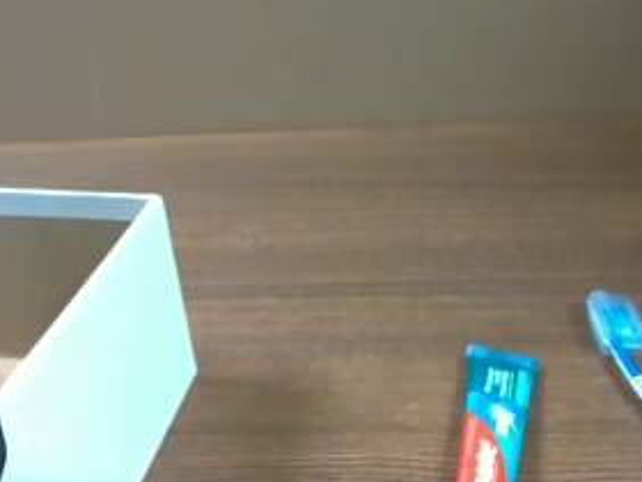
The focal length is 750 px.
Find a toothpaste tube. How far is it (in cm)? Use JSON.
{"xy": [503, 372], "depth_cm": 34.8}
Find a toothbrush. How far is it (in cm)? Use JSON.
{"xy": [620, 329], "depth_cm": 37.2}
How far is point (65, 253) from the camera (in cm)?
34.4
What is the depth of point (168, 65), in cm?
60.6
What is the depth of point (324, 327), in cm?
39.9
